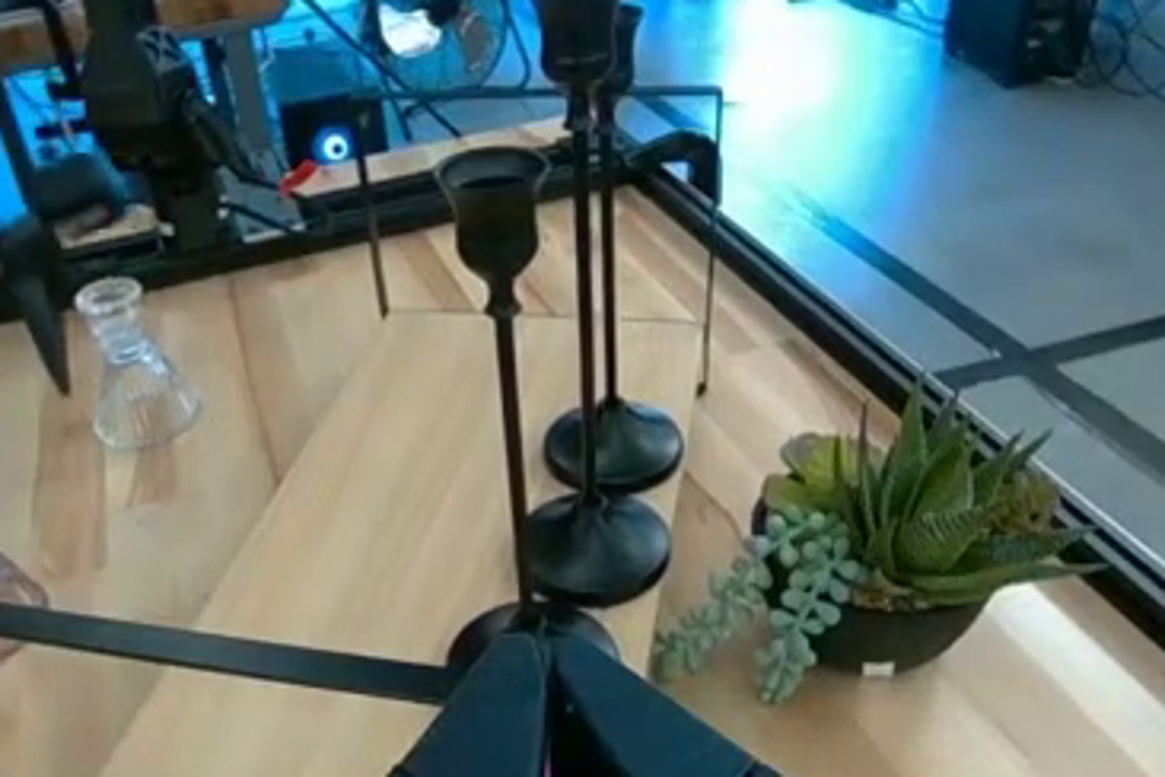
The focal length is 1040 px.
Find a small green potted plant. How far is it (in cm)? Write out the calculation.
Pixel: (902, 527)
Opposite edges: (680, 622), (1047, 477)
Size in pixels = √((1047 - 680)² + (622 - 477)²) = 395 px
True size ≈ 15.7 cm
Depth = focal length × true size / size in pixels = 1040 × 15.7 / 395 = 41.3 cm
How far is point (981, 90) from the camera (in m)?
3.211
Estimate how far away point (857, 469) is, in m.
0.426
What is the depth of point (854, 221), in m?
2.619
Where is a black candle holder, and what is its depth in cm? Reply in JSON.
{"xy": [491, 176], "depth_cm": 37.2}
